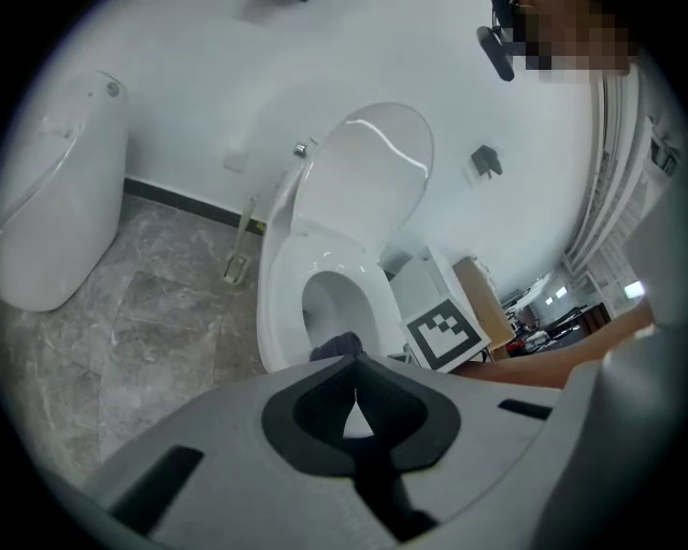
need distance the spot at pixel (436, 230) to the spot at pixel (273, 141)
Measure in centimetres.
about 106.4 cm
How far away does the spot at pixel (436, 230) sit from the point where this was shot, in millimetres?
about 1025 mm
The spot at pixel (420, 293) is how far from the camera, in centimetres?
about 90.5 cm
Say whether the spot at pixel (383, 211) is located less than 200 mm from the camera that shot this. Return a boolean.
false
